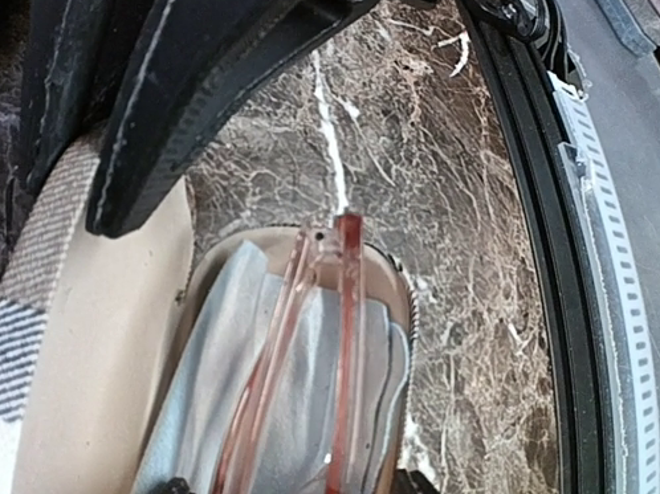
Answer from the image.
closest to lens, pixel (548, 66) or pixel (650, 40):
pixel (548, 66)
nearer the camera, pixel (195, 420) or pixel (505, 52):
pixel (195, 420)
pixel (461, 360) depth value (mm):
175
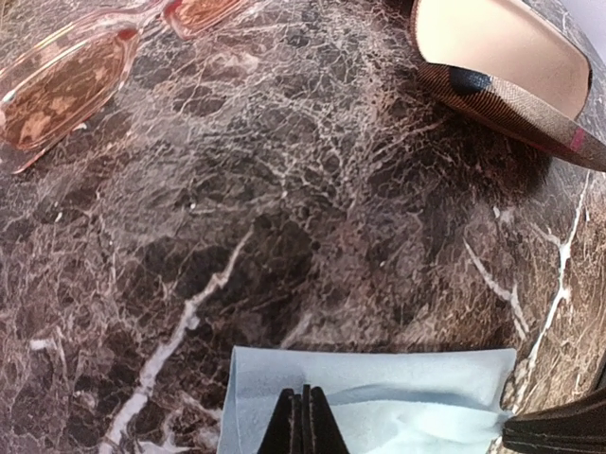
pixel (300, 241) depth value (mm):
116
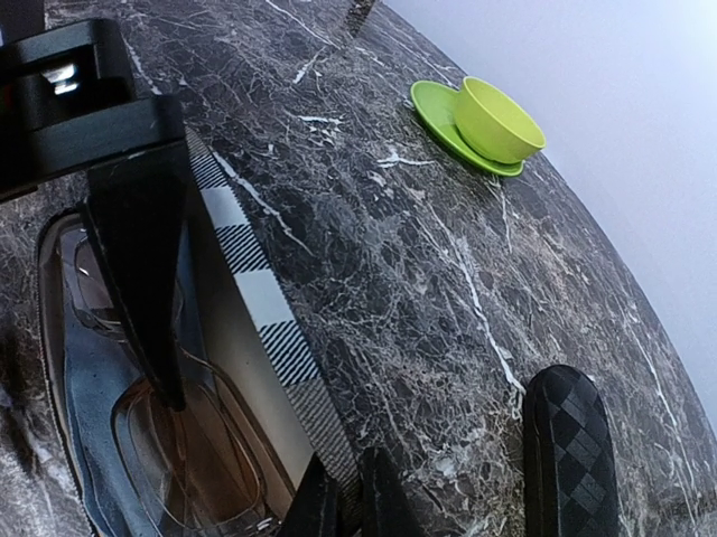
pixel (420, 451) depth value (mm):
176
